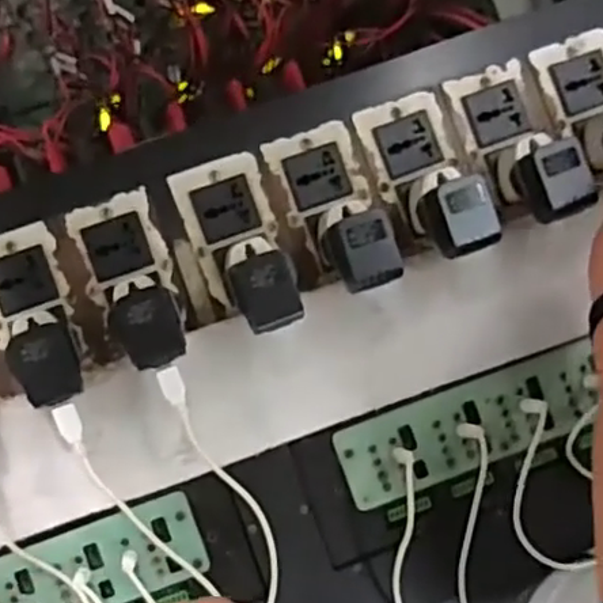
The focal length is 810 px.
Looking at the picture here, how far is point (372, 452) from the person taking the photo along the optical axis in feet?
1.89

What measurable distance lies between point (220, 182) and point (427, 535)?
0.29 meters

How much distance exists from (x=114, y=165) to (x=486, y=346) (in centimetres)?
29.8

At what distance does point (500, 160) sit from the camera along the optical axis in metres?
0.61

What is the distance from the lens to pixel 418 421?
0.58 metres

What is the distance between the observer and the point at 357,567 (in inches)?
22.28

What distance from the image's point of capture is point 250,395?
0.56 meters

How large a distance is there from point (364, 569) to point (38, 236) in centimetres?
32.9

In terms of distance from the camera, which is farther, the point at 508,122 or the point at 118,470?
the point at 508,122

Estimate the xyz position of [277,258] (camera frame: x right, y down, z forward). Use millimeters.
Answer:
(-18, -27, 536)

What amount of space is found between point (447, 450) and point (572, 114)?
0.26 metres

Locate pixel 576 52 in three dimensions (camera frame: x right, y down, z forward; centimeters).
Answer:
(19.8, -18.0, 63.1)

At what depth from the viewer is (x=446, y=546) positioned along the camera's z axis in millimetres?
587

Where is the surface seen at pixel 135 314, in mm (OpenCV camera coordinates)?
(-106, 9, 501)

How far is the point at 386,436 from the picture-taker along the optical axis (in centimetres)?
57.9

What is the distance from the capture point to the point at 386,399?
22.63 inches

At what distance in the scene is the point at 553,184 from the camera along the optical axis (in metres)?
0.56

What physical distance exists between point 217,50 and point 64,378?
1.086ft

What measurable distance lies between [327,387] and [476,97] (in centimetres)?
23.7
